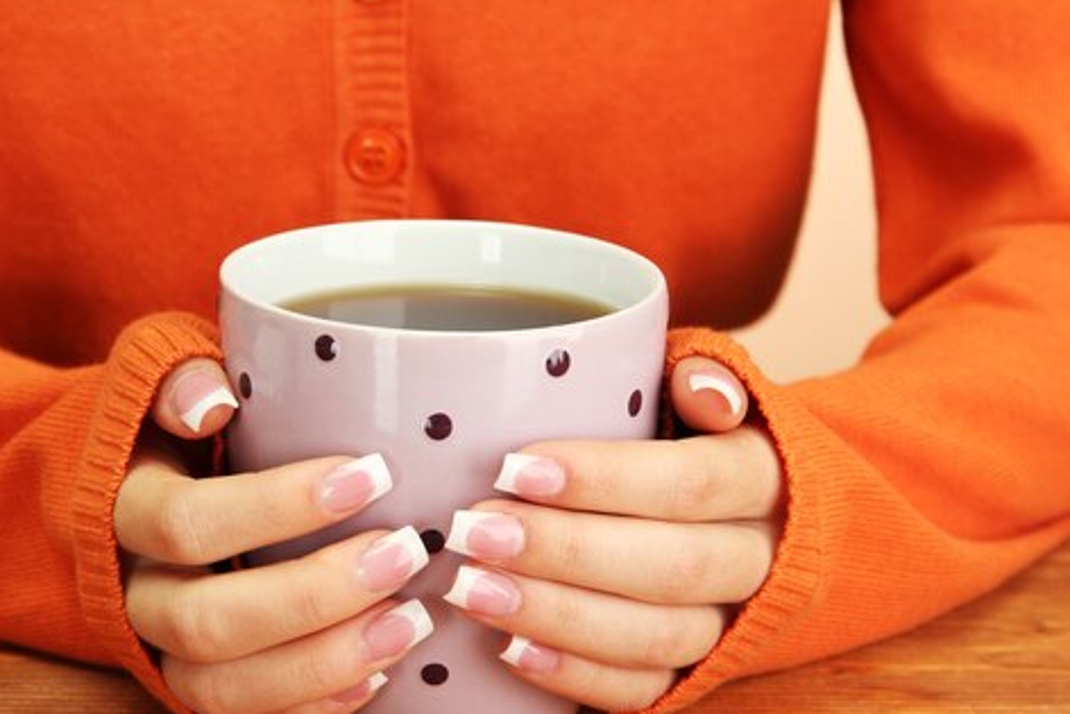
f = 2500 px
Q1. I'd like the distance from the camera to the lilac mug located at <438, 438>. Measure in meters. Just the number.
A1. 0.524

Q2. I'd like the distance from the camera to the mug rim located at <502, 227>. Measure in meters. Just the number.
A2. 0.598

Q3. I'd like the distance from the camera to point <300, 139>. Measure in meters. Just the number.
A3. 0.797

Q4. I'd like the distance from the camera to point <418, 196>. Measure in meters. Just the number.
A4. 0.806

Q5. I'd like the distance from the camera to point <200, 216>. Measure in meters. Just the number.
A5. 0.813

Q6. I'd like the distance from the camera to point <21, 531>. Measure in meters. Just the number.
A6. 0.643

